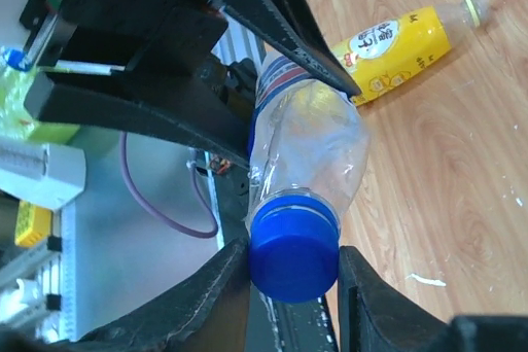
Q1. Is the blue cap at (x=295, y=231) too wide for a 1cm grip? Return a boolean.
A1. true

Q2. To reach the blue cap at (x=295, y=231) in this image, which way should the yellow bottle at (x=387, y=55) go vertically?
A2. down

Q3. When the yellow bottle is moved over to the blue cap at (x=295, y=231), does it end up farther from the camera or closer to it?
A3. closer

Q4. Relative to the blue cap at (x=295, y=231), is the yellow bottle on the left or the right in the image?
A4. right

